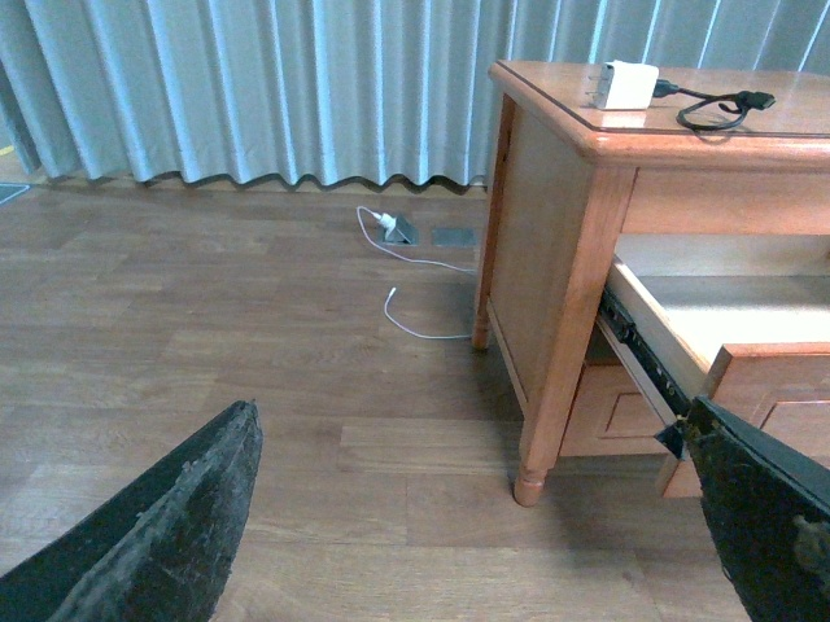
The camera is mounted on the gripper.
ok so the drawer located at <730, 310> and the white charger, which one is further away from the camera in this shot

The drawer

What does the white charger measure across? (Unit: cm) Don't use digits.

Five centimetres

